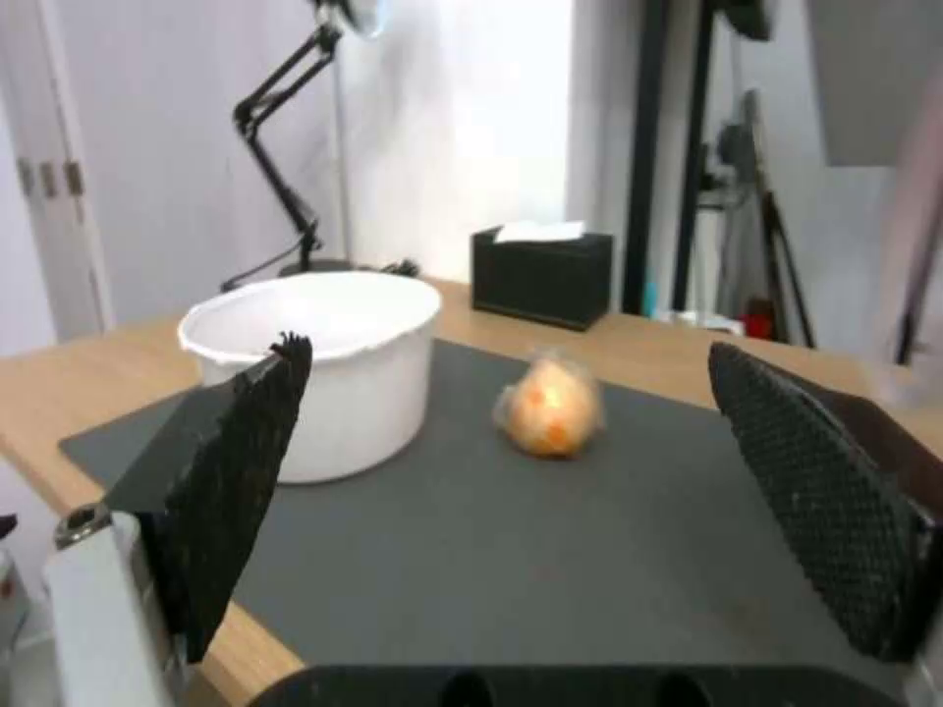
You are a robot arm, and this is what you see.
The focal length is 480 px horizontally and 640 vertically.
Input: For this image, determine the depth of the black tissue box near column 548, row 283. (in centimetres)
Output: Approximately 70.4cm
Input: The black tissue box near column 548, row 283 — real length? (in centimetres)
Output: Approximately 21.4cm
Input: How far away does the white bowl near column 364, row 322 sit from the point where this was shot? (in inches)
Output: Approximately 21.5in
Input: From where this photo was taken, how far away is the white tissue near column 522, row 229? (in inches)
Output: Approximately 29.4in
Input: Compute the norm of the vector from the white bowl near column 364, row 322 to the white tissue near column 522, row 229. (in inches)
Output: Approximately 12.0in
